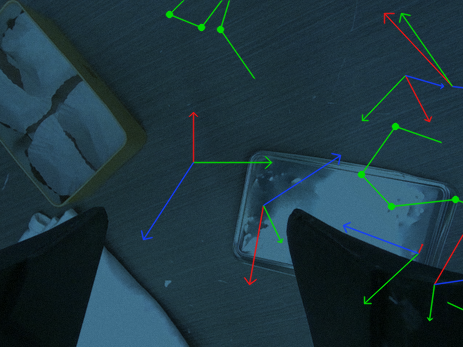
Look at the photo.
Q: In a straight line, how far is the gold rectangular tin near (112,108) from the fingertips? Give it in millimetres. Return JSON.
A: {"estimate_mm": 197}
